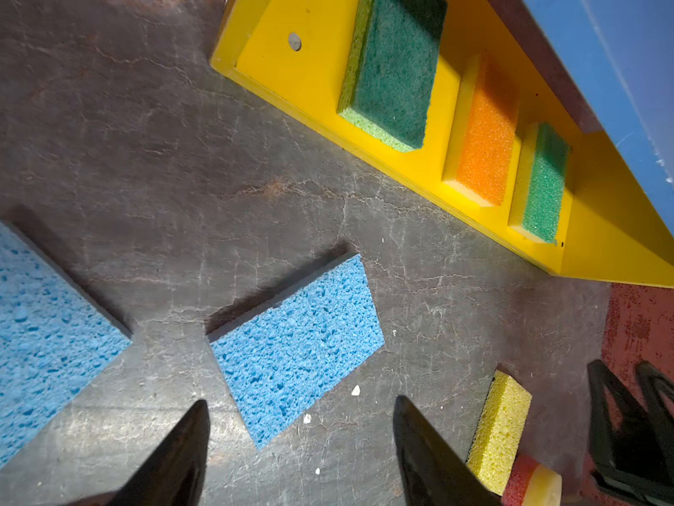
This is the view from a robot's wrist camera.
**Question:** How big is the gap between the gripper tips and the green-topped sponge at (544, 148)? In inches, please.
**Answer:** About 15.3 in.

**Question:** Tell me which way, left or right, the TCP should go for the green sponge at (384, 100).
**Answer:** Right.

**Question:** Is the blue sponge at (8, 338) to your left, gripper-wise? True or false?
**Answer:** True.

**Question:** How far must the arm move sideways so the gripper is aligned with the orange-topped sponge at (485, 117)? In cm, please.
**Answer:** Right 17.1 cm.

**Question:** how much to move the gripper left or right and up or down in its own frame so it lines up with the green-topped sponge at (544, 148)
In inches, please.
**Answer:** Right 11.0 in, up 1.6 in.

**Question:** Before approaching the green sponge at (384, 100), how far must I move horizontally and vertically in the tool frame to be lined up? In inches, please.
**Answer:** Right 2.4 in, up 3.4 in.

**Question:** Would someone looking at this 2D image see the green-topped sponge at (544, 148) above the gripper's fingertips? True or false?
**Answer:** True.

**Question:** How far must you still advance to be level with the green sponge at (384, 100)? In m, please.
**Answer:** About 0.159 m.

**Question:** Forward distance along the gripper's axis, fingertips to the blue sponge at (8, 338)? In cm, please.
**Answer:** About 3.3 cm.

